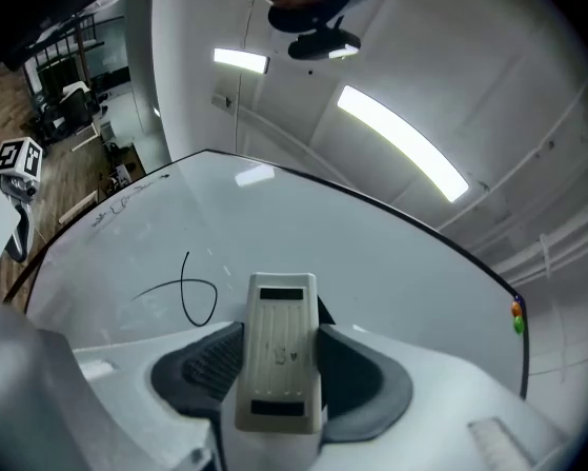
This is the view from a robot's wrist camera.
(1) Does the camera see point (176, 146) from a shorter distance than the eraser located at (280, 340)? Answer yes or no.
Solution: No.
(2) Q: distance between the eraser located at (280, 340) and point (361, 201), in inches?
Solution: 13.2 inches
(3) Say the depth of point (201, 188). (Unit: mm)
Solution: I'd estimate 377 millimeters.
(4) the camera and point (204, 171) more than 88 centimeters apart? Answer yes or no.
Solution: No.
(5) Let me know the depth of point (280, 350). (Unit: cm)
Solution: Roughly 8.7 centimeters.
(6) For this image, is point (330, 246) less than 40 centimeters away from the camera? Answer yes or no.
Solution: Yes.
